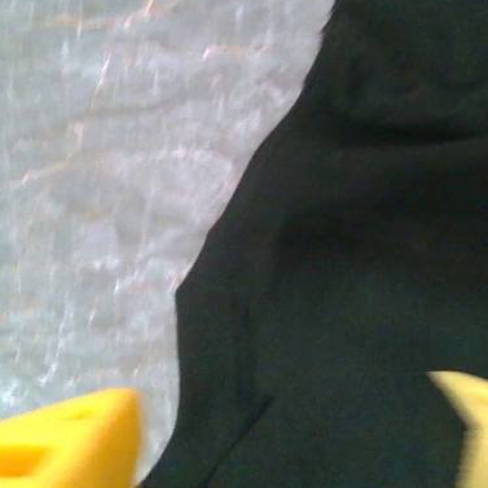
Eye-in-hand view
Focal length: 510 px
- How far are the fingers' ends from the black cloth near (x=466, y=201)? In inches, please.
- 5.5 inches.
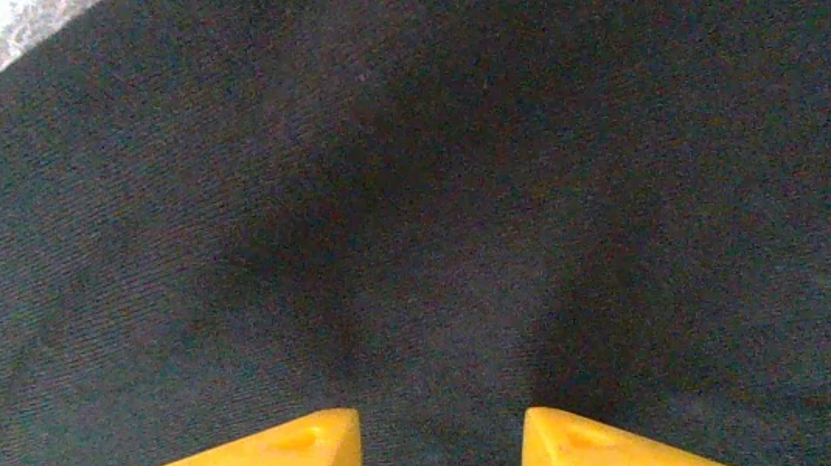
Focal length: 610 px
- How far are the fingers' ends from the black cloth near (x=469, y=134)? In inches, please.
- 1.8 inches.
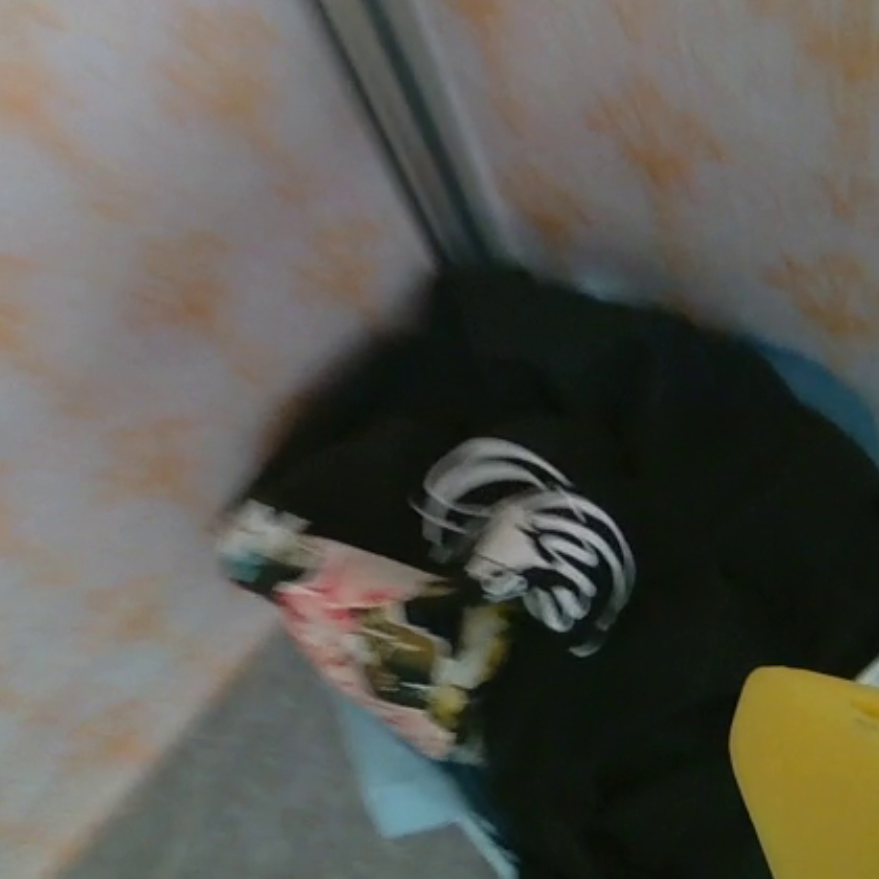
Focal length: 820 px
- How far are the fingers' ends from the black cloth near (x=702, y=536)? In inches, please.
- 9.4 inches.
